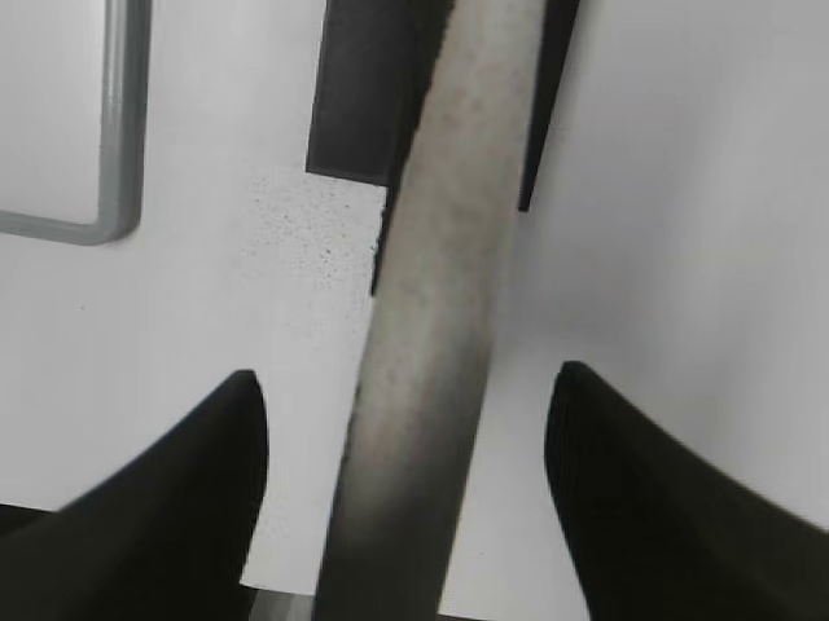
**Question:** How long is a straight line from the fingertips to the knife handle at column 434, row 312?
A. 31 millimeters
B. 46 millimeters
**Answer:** B. 46 millimeters

